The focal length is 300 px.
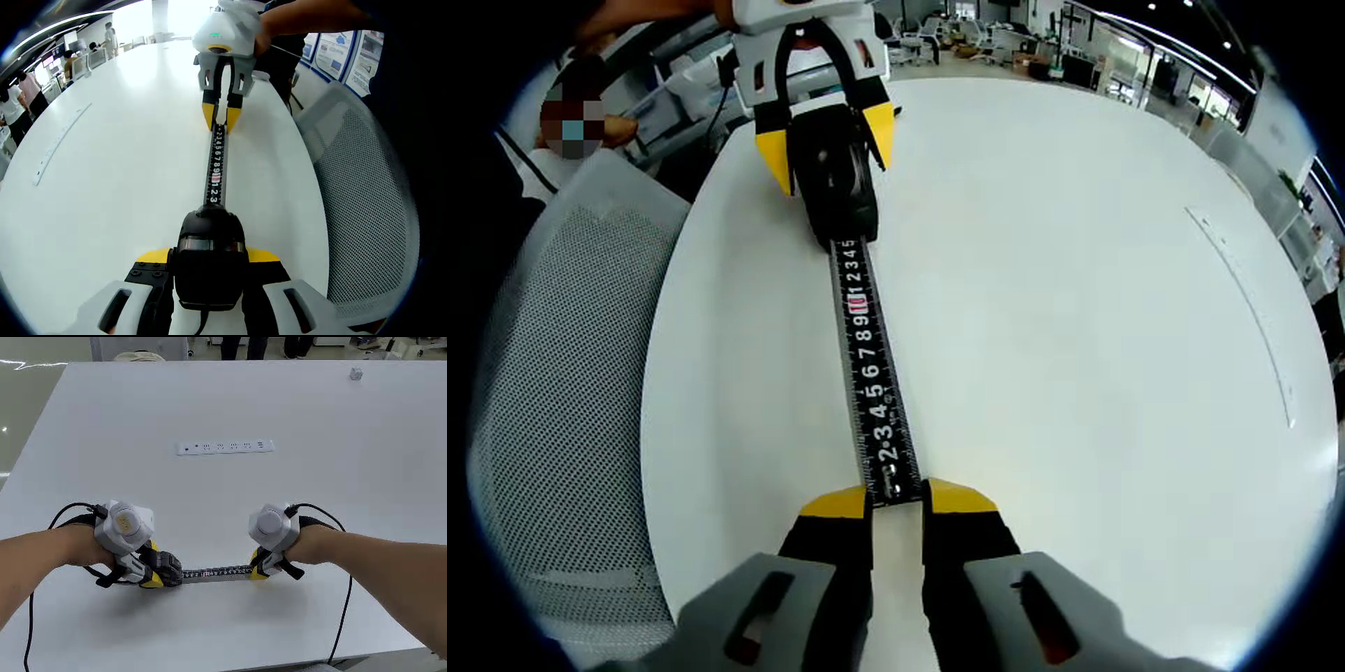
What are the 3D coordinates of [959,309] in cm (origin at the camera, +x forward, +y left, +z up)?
(16.3, -3.2, 2.1)

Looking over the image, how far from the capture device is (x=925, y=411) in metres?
0.141

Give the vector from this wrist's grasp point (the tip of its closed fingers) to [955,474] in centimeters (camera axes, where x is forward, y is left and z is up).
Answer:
(0.2, -2.1, 0.2)

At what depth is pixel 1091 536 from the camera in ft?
0.342

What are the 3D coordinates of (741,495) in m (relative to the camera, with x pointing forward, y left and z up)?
(0.128, 0.087, -0.079)

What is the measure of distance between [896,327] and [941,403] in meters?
0.048

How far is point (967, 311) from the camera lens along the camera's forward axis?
0.163 meters

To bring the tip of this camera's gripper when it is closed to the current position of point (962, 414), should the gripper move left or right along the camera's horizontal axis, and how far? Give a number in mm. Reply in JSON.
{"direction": "right", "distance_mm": 25}

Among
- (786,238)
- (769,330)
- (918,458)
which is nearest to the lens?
(918,458)

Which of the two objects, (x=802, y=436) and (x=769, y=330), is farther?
(x=769, y=330)

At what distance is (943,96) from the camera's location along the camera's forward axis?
32.5 centimetres

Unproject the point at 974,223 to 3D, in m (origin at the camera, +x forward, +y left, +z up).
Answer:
(0.193, -0.051, 0.088)

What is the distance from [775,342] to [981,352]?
0.118m

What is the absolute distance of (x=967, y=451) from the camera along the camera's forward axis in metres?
0.131

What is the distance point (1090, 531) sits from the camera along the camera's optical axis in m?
0.106

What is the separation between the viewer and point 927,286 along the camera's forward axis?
172 millimetres

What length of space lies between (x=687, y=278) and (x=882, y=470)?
226 mm

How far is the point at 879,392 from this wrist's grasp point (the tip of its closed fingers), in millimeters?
44

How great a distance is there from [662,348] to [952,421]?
0.214 meters

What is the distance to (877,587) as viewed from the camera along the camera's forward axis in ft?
0.346

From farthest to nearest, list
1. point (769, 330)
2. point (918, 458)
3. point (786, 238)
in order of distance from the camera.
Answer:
point (786, 238)
point (769, 330)
point (918, 458)

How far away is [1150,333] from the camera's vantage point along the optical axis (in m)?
0.146

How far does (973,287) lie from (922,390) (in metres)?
0.069

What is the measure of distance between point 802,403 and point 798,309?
0.059 metres

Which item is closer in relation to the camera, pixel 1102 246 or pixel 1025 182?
pixel 1102 246

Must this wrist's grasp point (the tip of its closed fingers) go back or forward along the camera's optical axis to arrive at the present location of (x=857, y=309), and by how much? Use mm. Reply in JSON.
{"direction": "forward", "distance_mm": 20}

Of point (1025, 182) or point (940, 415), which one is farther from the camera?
point (1025, 182)
